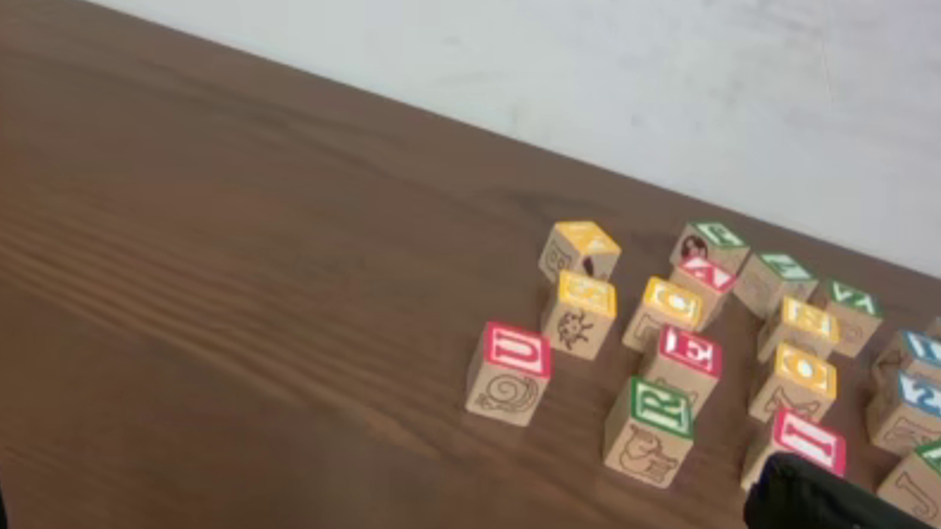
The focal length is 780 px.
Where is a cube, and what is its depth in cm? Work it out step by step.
Position in the image: (646, 430)
Opposite edges: (633, 478), (664, 390)
Span in pixels = sqrt((664 - 633)^2 + (478 - 390)^2) = 93 px
Actual span ≈ 4.0 cm
Depth = focal length * actual span / span in pixels = 780 * 4.0 / 93 = 33.5 cm
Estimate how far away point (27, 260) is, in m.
0.368
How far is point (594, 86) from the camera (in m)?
0.588
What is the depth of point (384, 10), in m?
0.607
